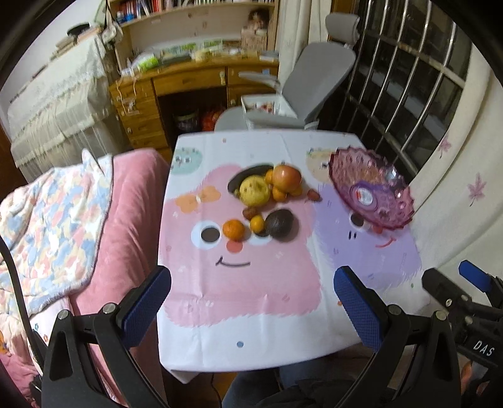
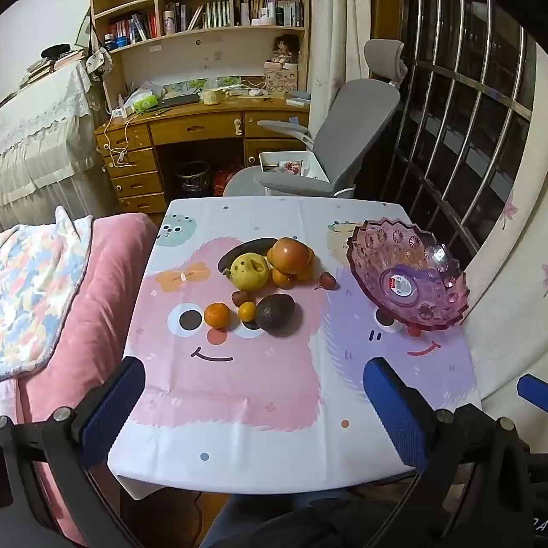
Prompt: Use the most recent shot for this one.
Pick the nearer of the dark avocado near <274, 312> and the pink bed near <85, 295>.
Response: the dark avocado

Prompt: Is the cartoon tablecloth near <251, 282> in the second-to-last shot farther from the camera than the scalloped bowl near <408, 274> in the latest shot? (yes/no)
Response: no

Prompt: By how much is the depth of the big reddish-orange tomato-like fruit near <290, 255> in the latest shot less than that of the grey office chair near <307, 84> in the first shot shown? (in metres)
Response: 0.290 metres

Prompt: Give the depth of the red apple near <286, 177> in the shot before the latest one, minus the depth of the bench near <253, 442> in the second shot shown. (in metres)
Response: 0.076 metres

